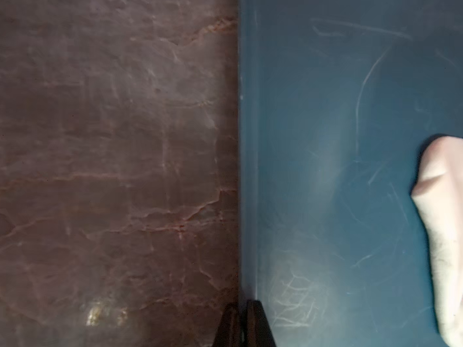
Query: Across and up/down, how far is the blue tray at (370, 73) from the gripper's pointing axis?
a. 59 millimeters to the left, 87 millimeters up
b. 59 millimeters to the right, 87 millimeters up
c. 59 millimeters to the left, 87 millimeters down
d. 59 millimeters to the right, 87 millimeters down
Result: b
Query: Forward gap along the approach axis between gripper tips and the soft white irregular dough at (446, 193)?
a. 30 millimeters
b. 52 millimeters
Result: a
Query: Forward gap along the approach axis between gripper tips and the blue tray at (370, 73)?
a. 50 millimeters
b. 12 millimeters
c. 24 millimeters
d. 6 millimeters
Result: a
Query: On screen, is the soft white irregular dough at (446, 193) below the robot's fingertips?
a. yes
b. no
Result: b
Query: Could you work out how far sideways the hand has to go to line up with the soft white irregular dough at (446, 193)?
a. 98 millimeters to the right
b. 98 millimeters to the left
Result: a
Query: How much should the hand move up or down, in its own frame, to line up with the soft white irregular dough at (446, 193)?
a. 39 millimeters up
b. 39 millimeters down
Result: a
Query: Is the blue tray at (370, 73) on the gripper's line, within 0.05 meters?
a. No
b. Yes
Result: a
